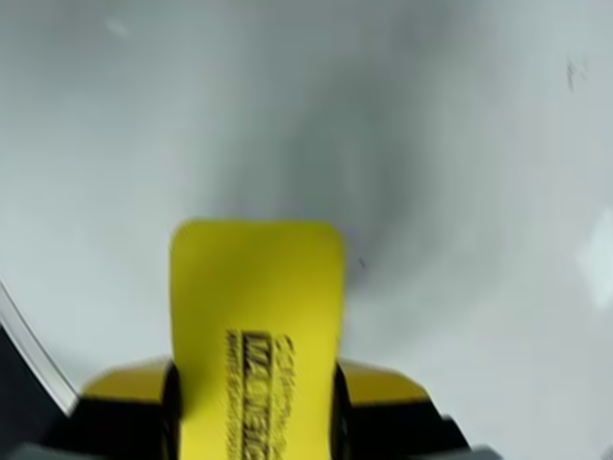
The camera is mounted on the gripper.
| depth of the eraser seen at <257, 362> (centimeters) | 10.0 |
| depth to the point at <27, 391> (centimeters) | 15.8 |
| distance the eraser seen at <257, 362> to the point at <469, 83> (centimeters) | 16.1 |
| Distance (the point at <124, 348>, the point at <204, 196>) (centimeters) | 8.5 |
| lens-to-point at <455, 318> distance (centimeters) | 17.0 |
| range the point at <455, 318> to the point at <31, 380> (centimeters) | 22.9 |
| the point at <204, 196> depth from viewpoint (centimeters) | 16.2 |
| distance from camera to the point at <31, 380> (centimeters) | 15.8 |
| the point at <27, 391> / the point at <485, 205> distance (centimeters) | 26.7 |
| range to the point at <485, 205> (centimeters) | 16.9 |
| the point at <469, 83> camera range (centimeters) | 16.8 |
